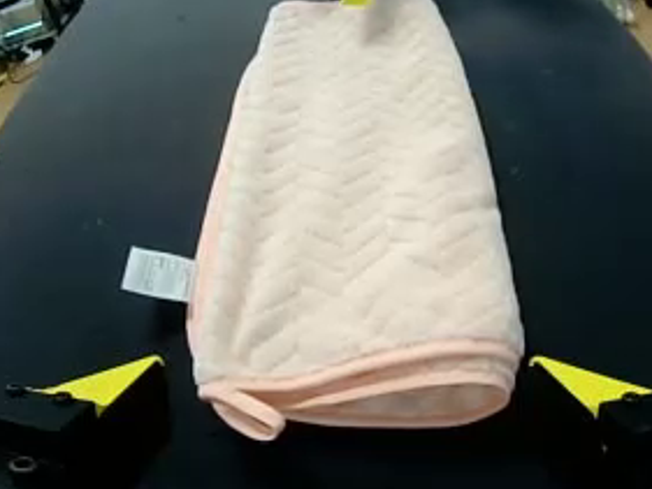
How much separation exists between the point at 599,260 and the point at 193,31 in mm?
447

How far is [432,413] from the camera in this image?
0.214 m

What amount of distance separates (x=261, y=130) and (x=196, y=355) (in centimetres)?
15.2

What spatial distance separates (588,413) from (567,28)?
44.8cm

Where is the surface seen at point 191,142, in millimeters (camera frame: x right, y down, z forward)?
(-106, -78, 371)

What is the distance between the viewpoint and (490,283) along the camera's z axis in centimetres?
21.6

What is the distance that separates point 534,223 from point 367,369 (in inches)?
6.06

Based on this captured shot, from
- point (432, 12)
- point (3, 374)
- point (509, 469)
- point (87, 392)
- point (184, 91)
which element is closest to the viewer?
point (87, 392)

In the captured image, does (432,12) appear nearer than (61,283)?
No

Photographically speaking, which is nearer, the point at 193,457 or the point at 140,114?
the point at 193,457

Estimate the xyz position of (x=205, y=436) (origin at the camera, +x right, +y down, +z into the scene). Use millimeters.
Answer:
(-62, 102, 238)

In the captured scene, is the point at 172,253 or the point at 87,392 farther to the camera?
the point at 172,253

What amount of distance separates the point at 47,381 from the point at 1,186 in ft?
0.707

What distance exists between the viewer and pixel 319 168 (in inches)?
11.05

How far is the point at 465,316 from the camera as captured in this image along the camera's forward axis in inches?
8.12

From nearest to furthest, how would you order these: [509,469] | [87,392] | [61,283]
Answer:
[87,392]
[509,469]
[61,283]

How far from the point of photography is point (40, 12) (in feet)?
5.964

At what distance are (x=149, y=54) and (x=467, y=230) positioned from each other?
1.286ft

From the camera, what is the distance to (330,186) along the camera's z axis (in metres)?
0.271

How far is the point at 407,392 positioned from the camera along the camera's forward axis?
8.00 inches

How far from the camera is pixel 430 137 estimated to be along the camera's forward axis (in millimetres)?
280

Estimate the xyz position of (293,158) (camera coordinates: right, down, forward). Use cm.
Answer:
(-1.9, -5.1, 29.0)

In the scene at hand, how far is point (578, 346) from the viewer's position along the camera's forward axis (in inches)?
9.34
